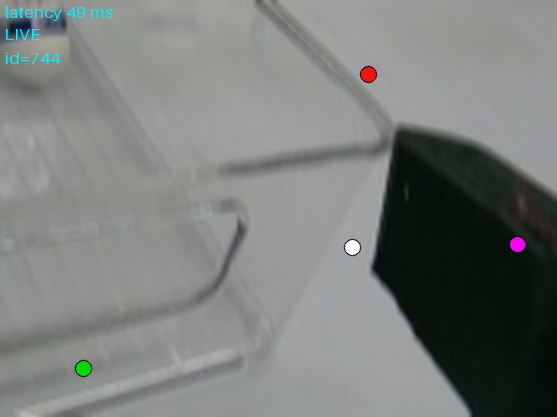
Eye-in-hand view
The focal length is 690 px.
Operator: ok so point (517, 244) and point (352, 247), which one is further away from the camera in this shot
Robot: point (352, 247)
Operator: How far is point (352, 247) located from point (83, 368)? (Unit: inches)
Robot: 4.7 inches
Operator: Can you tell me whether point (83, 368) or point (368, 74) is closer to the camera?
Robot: point (83, 368)
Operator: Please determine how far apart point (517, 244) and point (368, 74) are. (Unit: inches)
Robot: 10.4 inches
